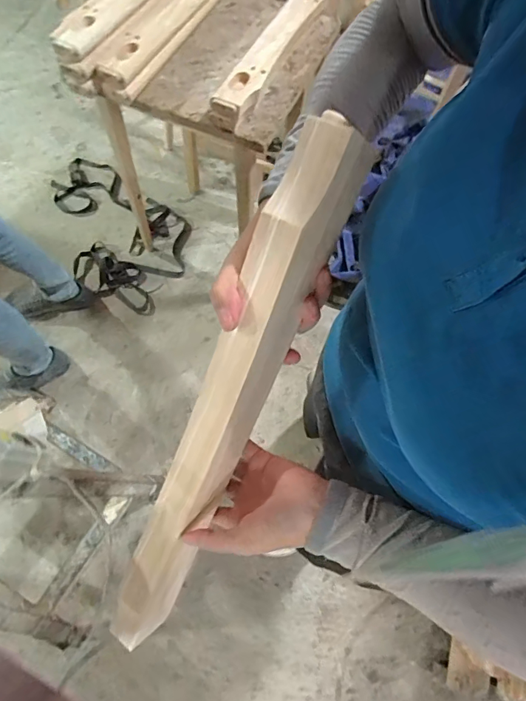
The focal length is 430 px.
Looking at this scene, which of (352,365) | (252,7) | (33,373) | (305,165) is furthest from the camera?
(33,373)

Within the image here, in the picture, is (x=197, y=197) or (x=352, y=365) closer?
(x=352, y=365)

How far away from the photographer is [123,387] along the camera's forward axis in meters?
1.365

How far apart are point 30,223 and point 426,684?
6.110ft

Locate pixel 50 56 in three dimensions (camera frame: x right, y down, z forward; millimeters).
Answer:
(-1036, -1434, 2106)

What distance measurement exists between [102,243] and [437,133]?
154.7 centimetres

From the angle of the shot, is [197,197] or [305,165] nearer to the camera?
[305,165]

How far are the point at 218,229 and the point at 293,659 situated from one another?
135.8cm

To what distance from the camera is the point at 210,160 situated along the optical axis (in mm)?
1719

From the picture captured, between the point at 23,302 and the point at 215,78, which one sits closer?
the point at 215,78

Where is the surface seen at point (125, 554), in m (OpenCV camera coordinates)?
(-0.354, 0.526, 1.110)

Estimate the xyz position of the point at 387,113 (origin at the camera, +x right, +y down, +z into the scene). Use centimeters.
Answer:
(10.5, -19.9, 36.2)

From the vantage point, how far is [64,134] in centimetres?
183.2

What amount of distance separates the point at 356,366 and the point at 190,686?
3.616 feet

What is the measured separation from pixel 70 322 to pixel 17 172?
774 mm

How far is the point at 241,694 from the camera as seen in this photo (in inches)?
41.38

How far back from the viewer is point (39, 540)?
1.187m

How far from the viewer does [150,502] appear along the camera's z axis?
1193mm

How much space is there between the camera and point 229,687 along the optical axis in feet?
3.458

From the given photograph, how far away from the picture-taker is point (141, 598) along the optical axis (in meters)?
0.388

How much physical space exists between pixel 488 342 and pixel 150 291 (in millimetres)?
1390

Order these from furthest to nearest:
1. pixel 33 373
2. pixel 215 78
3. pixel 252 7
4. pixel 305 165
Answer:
pixel 33 373 > pixel 252 7 > pixel 215 78 > pixel 305 165

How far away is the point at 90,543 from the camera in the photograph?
100.2cm
